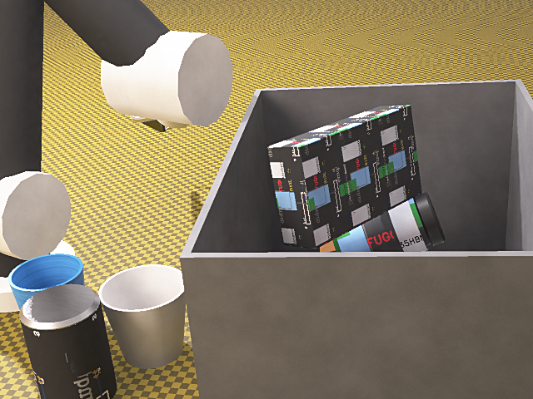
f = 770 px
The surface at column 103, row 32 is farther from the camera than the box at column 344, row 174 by 15.3 centimetres.
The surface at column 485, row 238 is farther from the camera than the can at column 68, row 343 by 25.2 centimetres.
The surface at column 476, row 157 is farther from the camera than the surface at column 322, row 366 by 32.8 centimetres.
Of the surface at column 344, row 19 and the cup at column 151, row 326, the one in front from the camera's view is the cup at column 151, row 326.
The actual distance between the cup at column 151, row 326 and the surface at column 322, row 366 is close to 24.4 centimetres.
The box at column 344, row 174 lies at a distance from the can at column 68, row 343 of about 29.1 centimetres.
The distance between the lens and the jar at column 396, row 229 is 77.4 centimetres.
